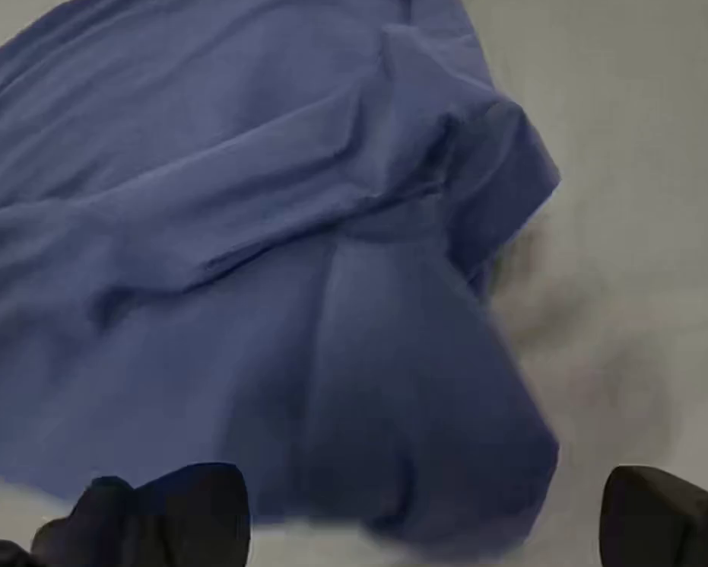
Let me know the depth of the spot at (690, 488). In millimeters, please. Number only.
59
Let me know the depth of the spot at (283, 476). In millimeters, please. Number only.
128
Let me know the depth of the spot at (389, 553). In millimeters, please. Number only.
118
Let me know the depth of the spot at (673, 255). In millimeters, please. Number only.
140
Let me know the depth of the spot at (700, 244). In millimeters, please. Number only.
139
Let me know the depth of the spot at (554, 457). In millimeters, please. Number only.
118
